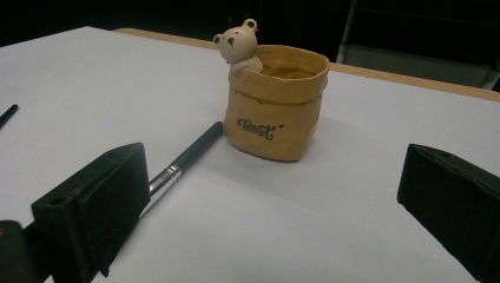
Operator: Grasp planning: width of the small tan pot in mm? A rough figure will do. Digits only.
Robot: 72
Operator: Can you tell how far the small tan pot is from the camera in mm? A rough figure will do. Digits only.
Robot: 180
